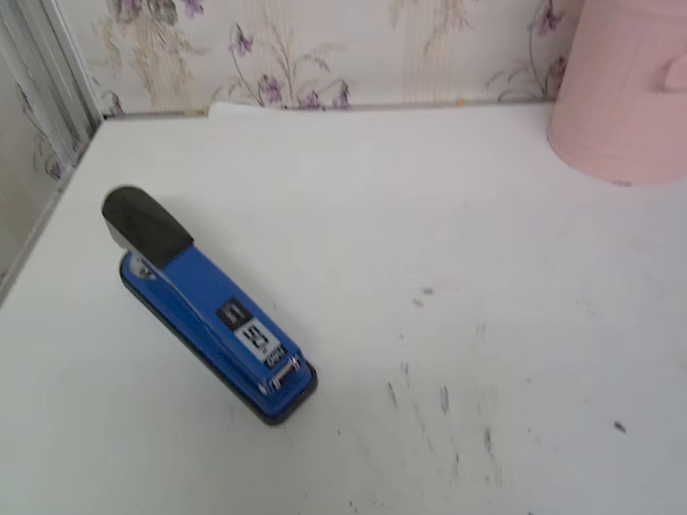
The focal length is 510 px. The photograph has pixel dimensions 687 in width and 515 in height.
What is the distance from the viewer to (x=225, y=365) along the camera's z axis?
0.265m

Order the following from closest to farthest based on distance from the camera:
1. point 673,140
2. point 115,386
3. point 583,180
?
point 115,386 < point 673,140 < point 583,180

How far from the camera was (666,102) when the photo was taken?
0.314 metres

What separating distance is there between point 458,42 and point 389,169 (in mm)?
121

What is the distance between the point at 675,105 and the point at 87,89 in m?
0.441

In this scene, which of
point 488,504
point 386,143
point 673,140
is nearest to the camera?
point 488,504

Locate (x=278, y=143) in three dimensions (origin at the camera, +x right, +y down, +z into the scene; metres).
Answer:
(-0.055, -0.085, 0.409)

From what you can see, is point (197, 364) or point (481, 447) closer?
point (481, 447)

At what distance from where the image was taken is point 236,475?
0.781 feet

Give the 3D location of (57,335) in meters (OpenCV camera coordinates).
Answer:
(-0.179, 0.046, 0.294)

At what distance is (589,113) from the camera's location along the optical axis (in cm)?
34.2

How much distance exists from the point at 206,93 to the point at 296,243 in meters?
0.196

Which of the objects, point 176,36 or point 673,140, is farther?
point 176,36

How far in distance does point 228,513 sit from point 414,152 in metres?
0.267

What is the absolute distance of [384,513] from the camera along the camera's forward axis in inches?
8.95

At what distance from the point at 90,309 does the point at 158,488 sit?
12.6cm

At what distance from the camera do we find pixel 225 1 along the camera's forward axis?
1.277 ft

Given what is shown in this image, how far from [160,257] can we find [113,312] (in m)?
0.072

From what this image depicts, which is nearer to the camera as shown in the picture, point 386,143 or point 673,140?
point 673,140

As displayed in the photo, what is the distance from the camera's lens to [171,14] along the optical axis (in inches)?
15.65

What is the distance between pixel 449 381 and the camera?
269 millimetres

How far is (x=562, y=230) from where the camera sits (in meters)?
0.333

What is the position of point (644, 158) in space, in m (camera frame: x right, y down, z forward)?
(0.176, -0.055, 0.341)
